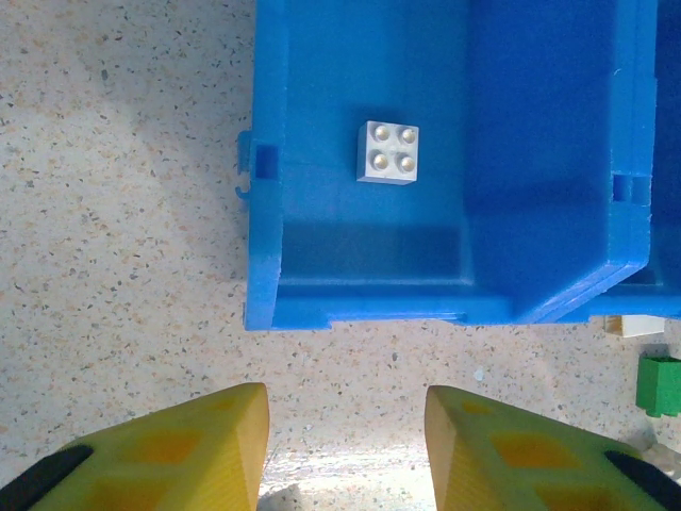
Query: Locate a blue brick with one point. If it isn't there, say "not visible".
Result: not visible
Query: Point to a cream brick. If it isn't there, say "not visible".
Result: x=388, y=152
Query: whether the surface at x=254, y=121 is farther from the viewer than the surface at x=545, y=26
(Y/N)
Result: N.
Query: please estimate depth for the surface at x=553, y=64
A rough figure will do. Tell me briefly.
Result: 8 inches from the camera.
